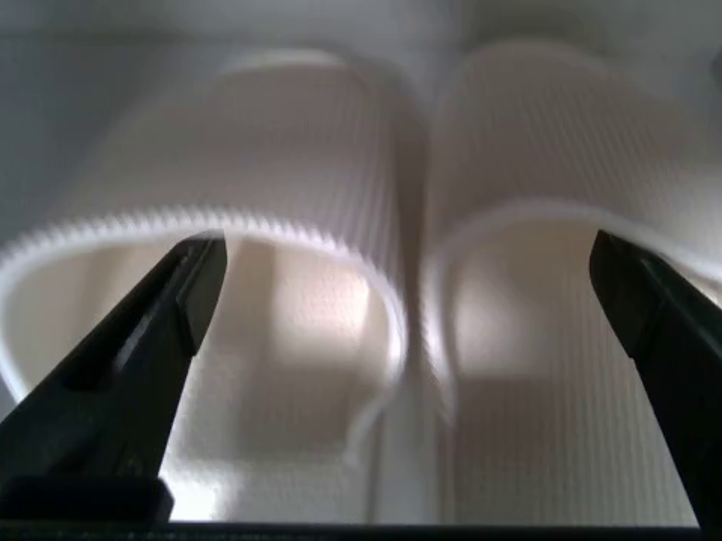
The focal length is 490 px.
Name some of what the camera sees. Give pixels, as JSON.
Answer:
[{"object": "slippers", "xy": [546, 166]}]

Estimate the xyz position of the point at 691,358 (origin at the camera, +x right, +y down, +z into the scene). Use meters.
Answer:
(0.061, 0.016, 0.087)

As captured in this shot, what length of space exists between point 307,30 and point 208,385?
13.4 cm

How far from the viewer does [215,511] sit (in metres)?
0.13

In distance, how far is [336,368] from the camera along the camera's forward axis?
0.14 m

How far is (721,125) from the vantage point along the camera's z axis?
171mm

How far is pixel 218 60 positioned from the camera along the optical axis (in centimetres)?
19.3

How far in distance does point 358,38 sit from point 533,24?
6.5 centimetres

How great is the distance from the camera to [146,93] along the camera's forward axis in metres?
0.19

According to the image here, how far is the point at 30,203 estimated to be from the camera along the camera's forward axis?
173 mm

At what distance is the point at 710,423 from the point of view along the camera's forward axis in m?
0.08

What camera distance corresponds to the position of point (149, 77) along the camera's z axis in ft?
0.63

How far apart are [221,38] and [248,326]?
0.12 meters

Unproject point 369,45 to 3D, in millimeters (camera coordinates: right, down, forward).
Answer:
(3, -87, 189)
